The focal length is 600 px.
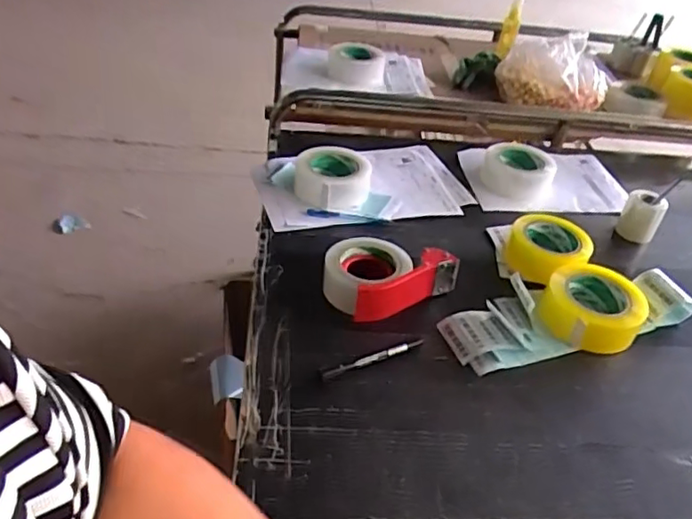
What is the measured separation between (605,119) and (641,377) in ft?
2.159

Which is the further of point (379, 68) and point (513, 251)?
point (379, 68)

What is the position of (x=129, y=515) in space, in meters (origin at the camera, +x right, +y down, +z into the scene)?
(-0.123, 0.146, 0.339)

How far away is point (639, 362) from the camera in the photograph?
0.762m

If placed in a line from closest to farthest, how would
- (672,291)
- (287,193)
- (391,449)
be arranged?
(391,449), (672,291), (287,193)

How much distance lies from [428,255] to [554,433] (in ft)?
0.855

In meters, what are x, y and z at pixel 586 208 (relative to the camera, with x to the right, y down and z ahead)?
(0.419, -0.089, 1.041)

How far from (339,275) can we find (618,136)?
2.629 feet

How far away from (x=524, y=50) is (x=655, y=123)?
30.9 centimetres

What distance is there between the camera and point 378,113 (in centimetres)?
119.4

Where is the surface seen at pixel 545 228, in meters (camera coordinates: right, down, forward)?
(0.304, -0.047, 0.910)

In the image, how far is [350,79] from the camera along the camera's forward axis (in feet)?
4.125

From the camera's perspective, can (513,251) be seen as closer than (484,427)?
No

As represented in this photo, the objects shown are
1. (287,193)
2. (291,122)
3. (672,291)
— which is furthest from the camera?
(291,122)

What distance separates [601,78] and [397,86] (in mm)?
444

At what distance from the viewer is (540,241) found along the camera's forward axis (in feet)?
3.005

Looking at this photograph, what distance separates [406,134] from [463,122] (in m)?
0.121

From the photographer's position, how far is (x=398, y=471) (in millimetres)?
598

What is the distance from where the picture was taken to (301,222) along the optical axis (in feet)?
3.032

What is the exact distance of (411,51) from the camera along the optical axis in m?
1.522

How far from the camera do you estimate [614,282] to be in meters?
0.804

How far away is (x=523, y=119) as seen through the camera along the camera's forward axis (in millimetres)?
1189
